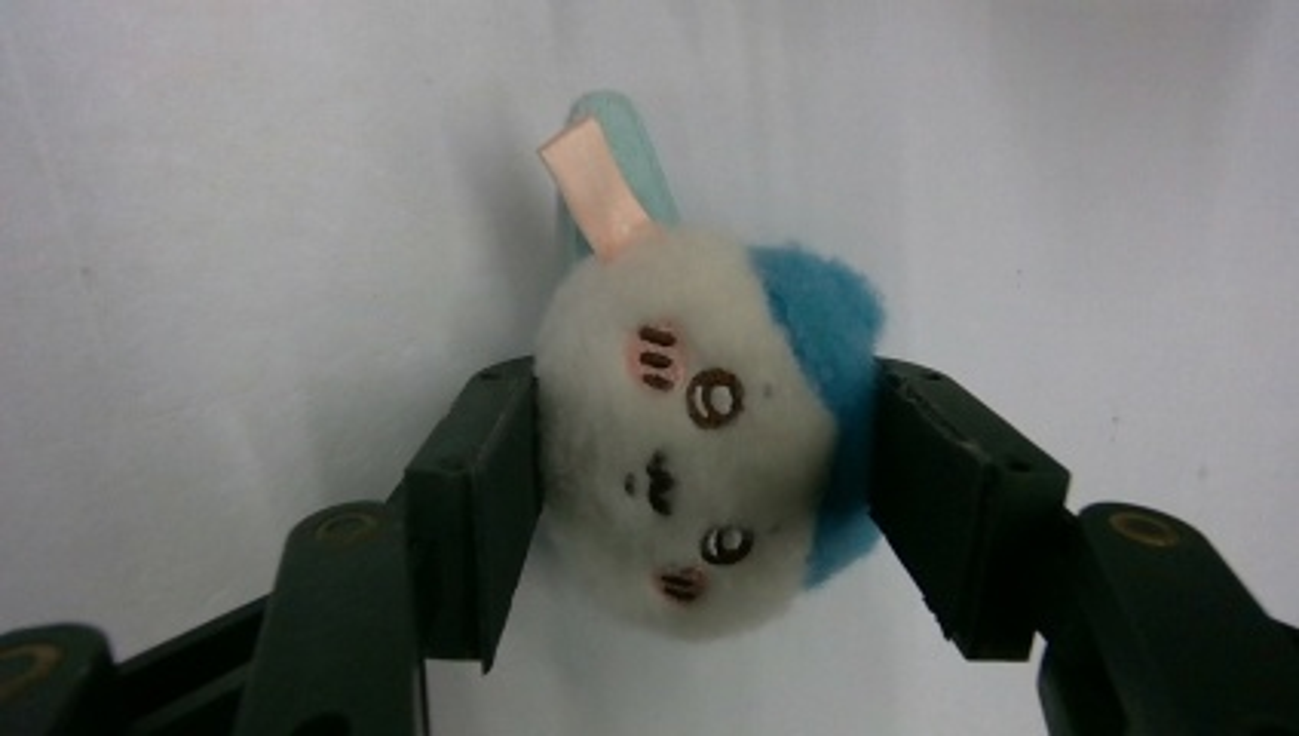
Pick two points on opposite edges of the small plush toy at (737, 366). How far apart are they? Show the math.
Real size ≈ 4.2 cm
Edge pixels: (537, 361), (874, 371)
Size in pixels = √((874 - 537)² + (371 - 361)²) = 337 px
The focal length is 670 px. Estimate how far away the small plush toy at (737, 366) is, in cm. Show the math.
Depth = focal length · real size / size in pixels = 670 · 4.2 / 337 = 8.4 cm
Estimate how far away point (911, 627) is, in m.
0.16
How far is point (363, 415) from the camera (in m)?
0.10
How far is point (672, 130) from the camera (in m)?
0.12
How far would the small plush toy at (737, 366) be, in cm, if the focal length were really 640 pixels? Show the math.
Depth = focal length · real size / size in pixels = 640 · 4.2 / 337 = 8.0 cm
